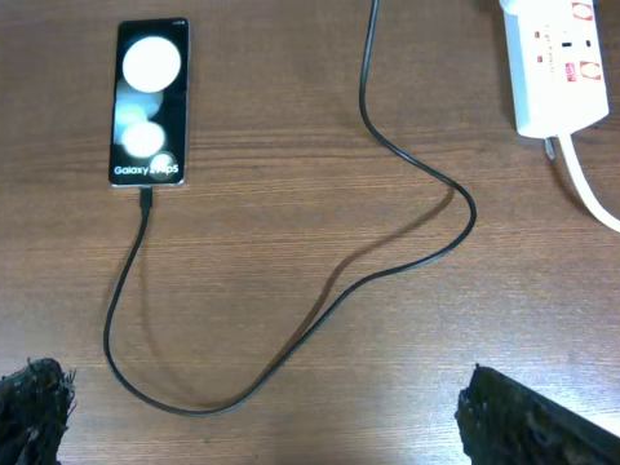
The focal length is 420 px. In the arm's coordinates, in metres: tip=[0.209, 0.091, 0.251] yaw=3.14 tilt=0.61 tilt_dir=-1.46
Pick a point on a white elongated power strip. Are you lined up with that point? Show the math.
White elongated power strip: at (561, 94)
Where the gripper would land if it went straight down: (294, 328)
Gap right in the image ≈ 0.224 m
Gap up in the image ≈ 0.192 m
Image right, in the arm's axes = (cos(yaw), sin(yaw)) = (cos(3.14), sin(3.14)) = (-1.000, 0.002)
Image up, in the arm's axes = (-sin(yaw), cos(yaw)) = (-0.002, -1.000)
Move = gap right * image right + gap up * image up = 0.224 * (-1.000, 0.002) + 0.192 * (-0.002, -1.000) = (-0.224, -0.192) m
New position = tip + move = (0.209, 0.091) + (-0.224, -0.192) = (-0.015, -0.101) m
Distance to move = sqrt((-0.224)^2 + (-0.192)^2) = 0.295 m
Lined up (within 0.02 m)? 0.295 >= 0.02, so no
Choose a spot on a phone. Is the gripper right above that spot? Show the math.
Phone: at (150, 115)
Where the gripper would land if it went straight down: (294, 328)
Gap right in the image ≈ -0.132 m
Gap up in the image ≈ 0.192 m
Image right, in the arm's axes = (cos(yaw), sin(yaw)) = (cos(3.14), sin(3.14)) = (-1.000, 0.002)
Image up, in the arm's axes = (-sin(yaw), cos(yaw)) = (-0.002, -1.000)
Move = gap right * image right + gap up * image up = -0.132 * (-1.000, 0.002) + 0.192 * (-0.002, -1.000) = (0.132, -0.192) m
New position = tip + move = (0.209, 0.091) + (0.132, -0.192) = (0.341, -0.101) m
Distance to move = sqrt(0.132^2 + (-0.192)^2) = 0.233 m
Lined up (within 0.02 m)? 0.233 >= 0.02, so no
